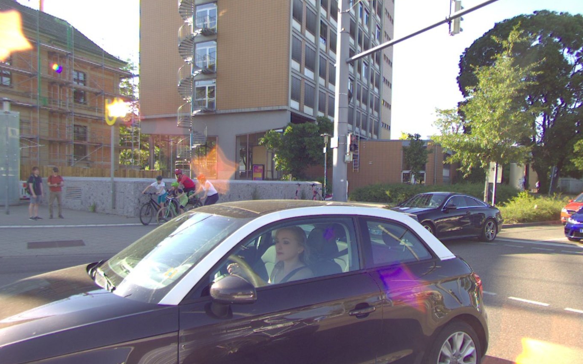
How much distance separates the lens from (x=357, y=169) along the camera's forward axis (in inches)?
1554

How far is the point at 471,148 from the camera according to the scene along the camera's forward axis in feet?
59.5

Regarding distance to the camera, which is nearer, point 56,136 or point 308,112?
point 56,136

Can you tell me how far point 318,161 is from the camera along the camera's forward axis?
36630 millimetres

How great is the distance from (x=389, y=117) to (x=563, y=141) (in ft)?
110

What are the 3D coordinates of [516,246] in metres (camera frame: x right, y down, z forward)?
(5.74, 1.60, 11.07)

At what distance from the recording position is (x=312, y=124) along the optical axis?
35.6 meters

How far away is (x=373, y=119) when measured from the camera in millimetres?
65740

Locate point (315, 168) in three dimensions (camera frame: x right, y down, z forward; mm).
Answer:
(2223, -1246, 40797)

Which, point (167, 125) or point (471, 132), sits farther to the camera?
point (167, 125)

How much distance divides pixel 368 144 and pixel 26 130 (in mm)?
27291

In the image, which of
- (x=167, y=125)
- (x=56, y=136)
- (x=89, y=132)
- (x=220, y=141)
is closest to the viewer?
(x=56, y=136)

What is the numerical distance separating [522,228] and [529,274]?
9.25 metres

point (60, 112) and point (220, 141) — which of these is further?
point (220, 141)

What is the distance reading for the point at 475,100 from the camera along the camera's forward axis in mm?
18950

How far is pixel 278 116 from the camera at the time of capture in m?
38.4

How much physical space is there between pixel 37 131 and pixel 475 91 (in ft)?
88.9

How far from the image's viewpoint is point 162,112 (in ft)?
143

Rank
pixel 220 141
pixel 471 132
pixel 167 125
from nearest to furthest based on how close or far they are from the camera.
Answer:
pixel 471 132
pixel 220 141
pixel 167 125

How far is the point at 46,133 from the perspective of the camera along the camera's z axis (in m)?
29.0

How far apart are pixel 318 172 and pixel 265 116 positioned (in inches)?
282

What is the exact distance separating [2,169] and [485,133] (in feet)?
70.5

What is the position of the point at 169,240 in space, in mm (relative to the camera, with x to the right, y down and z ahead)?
(-937, 431, 3179)
